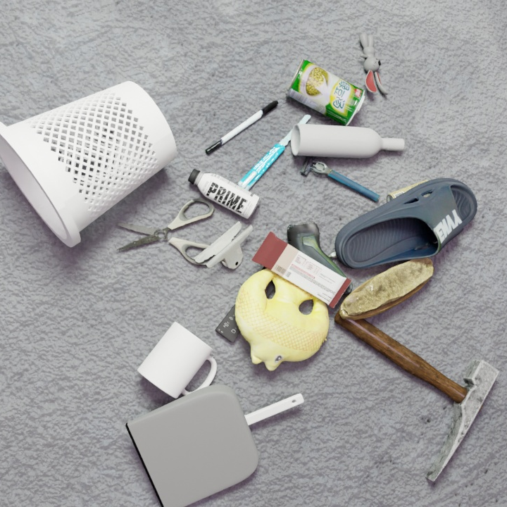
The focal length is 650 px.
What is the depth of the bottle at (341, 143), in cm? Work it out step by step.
Opposite edges: (290, 139), (405, 145)
Physical size across the line of sight: about 19.5 cm
Size in pixels = sqrt((405 - 290)^2 + (145 - 139)^2) = 115 px
Depth = focal length * physical size / size in pixels = 650 * 19.5 / 115 = 110.2 cm
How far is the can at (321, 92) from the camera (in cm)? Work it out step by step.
Opposite edges: (293, 76), (359, 110)
Physical size across the line of sight: about 12.4 cm
Size in pixels = sqrt((359 - 293)^2 + (110 - 76)^2) = 74 px
Depth = focal length * physical size / size in pixels = 650 * 12.4 / 74 = 108.9 cm
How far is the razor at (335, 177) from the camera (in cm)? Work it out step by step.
Opposite edges: (302, 166), (379, 195)
Physical size across the line of sight: about 14.2 cm
Size in pixels = sqrt((379 - 302)^2 + (195 - 166)^2) = 82 px
Depth = focal length * physical size / size in pixels = 650 * 14.2 / 82 = 112.6 cm
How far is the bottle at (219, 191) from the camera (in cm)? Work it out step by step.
Opposite edges: (189, 175), (255, 209)
Physical size across the line of sight: about 12.1 cm
Size in pixels = sqrt((255 - 189)^2 + (209 - 175)^2) = 74 px
Depth = focal length * physical size / size in pixels = 650 * 12.1 / 74 = 106.3 cm
